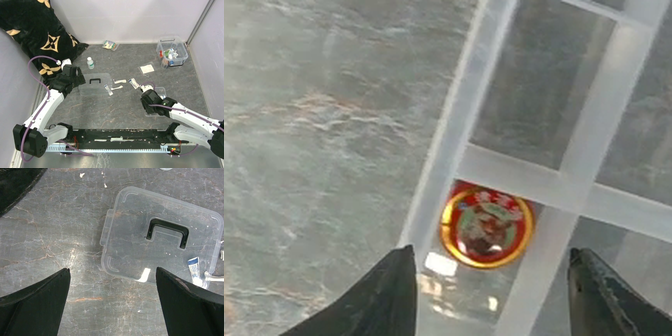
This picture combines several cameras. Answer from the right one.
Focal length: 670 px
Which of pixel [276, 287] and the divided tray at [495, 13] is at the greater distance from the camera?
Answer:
pixel [276, 287]
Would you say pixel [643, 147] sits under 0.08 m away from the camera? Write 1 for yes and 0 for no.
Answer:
0
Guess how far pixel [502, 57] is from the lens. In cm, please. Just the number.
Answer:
17.3
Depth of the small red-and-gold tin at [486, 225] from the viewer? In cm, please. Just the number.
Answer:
18.0
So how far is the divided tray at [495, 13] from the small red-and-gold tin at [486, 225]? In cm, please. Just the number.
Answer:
5.6
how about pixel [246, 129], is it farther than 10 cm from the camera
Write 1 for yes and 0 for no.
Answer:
1
